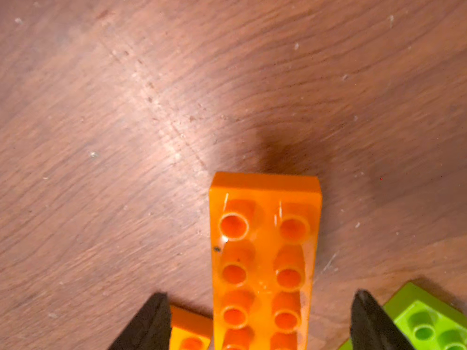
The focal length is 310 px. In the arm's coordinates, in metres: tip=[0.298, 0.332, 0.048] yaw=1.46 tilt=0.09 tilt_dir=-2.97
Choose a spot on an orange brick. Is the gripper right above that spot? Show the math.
Orange brick: pixel (263, 246)
Where the gripper would land: (266, 305)
Offset right in the image ~ -0.001 m
Offset up in the image ~ 0.020 m
Image right, in the arm's axes = (cos(yaw), sin(yaw)) = (cos(1.46), sin(1.46)) = (0.111, 0.994)
Image up, in the arm's axes = (-sin(yaw), cos(yaw)) = (-0.994, 0.111)
Move = offset right * image right + offset up * image up = -0.001 * (0.111, 0.994) + 0.020 * (-0.994, 0.111) = (-0.020, 0.001) m
Target = tip + move = (0.298, 0.332) + (-0.020, 0.001) = (0.278, 0.333) m
Length of the move = sqrt((-0.020)**2 + 0.001**2) = 0.02002 m
Lined up (within 0.02 m)? 0.02002 >= 0.02, so no
